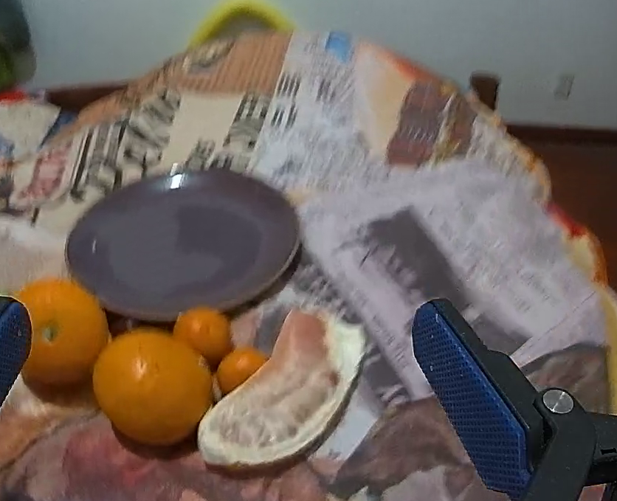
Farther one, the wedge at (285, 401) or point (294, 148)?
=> point (294, 148)
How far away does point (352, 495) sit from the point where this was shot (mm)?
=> 217
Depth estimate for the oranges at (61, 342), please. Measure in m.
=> 0.218
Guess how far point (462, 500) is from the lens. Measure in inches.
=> 8.8
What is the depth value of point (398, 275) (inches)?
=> 13.8
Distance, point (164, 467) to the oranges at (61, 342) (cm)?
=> 8.8
